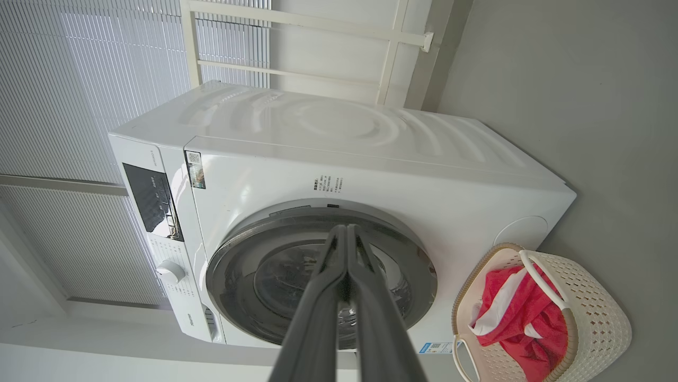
How far away does the washing machine at (370,159) sit from the point where this was shot in m? Answer: ~0.461 meters
Quick sanity check: the surface at (197,333) more than 0.5 meters out from the camera? Answer: yes
Give me the range from the camera to the surface at (269,155). (in m) Answer: ~0.424 meters
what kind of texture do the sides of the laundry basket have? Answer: they're covered in lots of small holes.
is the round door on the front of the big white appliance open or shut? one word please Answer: shut
What distance separates the surface at (452,312) from the camera in m? Answer: ~0.629 meters
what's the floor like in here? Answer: it's a plain, smooth grey floor.
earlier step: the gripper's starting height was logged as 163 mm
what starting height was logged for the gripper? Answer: 163 mm
